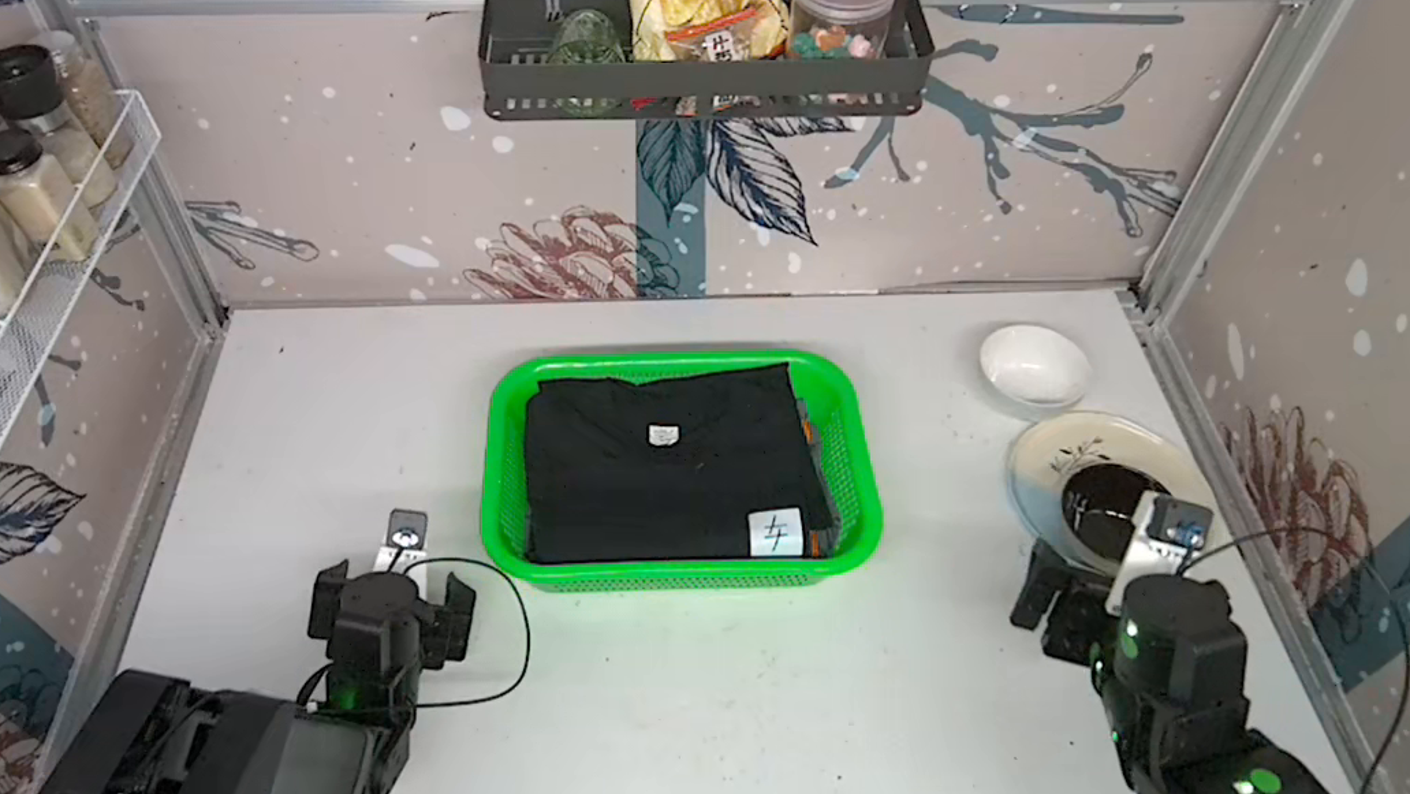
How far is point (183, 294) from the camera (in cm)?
121.9
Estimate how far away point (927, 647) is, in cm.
94.9
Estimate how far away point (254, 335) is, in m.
1.23
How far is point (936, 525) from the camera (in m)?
1.03
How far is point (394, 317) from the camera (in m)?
1.23
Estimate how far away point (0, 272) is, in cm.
71.8
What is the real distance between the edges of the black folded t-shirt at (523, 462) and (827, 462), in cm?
31.0
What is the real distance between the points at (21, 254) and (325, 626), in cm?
38.6
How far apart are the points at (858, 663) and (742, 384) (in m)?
0.30
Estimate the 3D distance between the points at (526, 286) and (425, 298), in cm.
13.0
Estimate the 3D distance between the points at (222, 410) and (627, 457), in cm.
49.7
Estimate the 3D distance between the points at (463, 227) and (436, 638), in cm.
53.4
